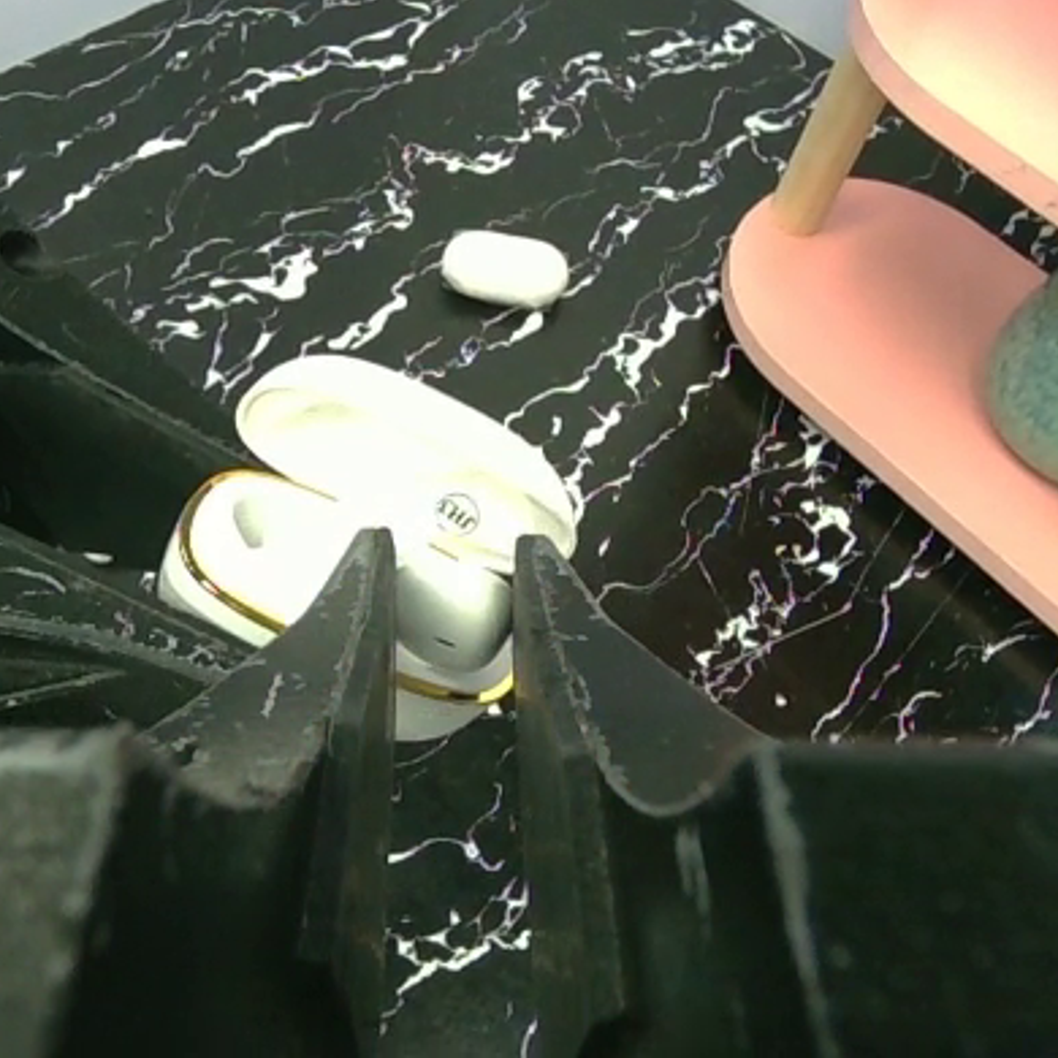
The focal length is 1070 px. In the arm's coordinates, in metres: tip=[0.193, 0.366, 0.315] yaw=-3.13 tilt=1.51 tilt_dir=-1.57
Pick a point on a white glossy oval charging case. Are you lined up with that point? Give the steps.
White glossy oval charging case: at (364, 446)
Where the gripper would land, going straight down: (408, 958)
Gap right in the image ≈ -0.013 m
Gap up in the image ≈ 0.015 m
Image right, in the arm's axes = (cos(yaw), sin(yaw)) = (cos(-3.13), sin(-3.13)) = (-1.000, -0.012)
Image up, in the arm's axes = (-sin(yaw), cos(yaw)) = (0.012, -1.000)
Move = gap right × image right + gap up × image up = -0.013 × (-1.000, -0.012) + 0.015 × (0.012, -1.000) = (0.013, -0.015) m
New position = tip + move = (0.193, 0.366) + (0.013, -0.015) = (0.206, 0.351) m
Distance to move = √(0.013² + (-0.015)²) = 0.01985 m
Lined up (within 0.02 m)? 0.01985 < 0.02, so yes
